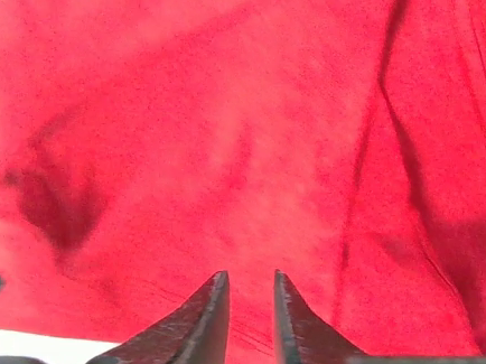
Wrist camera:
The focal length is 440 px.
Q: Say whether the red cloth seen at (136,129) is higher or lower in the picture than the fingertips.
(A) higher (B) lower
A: (A) higher
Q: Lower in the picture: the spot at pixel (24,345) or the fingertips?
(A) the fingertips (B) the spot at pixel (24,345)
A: (B) the spot at pixel (24,345)
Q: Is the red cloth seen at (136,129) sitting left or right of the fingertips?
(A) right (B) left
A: (B) left
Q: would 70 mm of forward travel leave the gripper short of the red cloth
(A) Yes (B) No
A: (A) Yes
